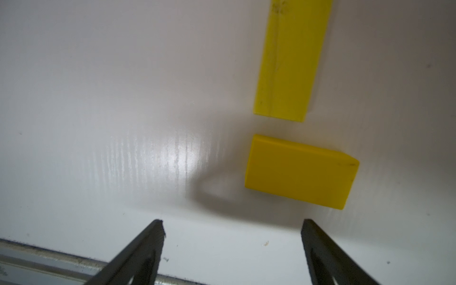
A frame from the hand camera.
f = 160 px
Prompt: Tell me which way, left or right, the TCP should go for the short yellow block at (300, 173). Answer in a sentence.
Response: Relative to my fingers, the short yellow block at (300, 173) is on my right.

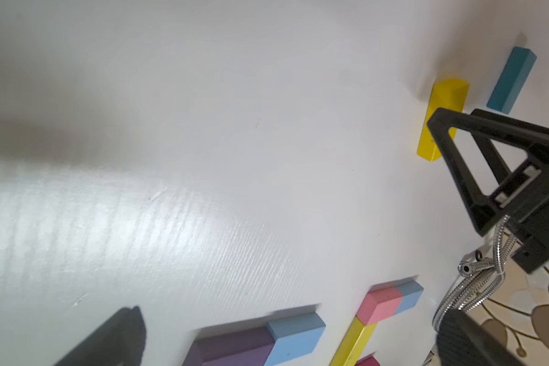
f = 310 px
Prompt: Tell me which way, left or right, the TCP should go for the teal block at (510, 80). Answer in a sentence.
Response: Relative to my fingers, the teal block at (510, 80) is on my right.

